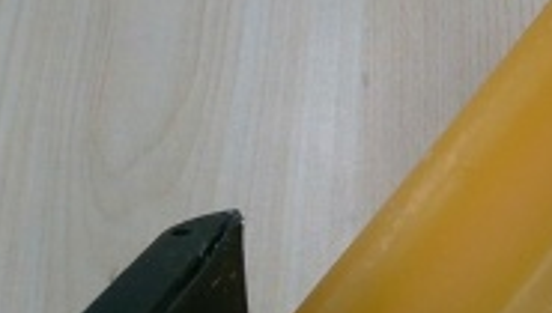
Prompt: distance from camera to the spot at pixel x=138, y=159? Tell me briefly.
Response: It's about 19.4 cm away.

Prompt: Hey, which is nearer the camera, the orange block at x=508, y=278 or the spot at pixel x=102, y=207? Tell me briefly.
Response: Closer: the orange block at x=508, y=278

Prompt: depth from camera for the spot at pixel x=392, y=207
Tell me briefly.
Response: The depth is 8.9 cm.

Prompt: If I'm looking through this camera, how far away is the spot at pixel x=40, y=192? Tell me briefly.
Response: 20.1 cm or so.

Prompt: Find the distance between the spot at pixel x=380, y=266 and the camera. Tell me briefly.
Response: Its depth is about 8.7 cm.

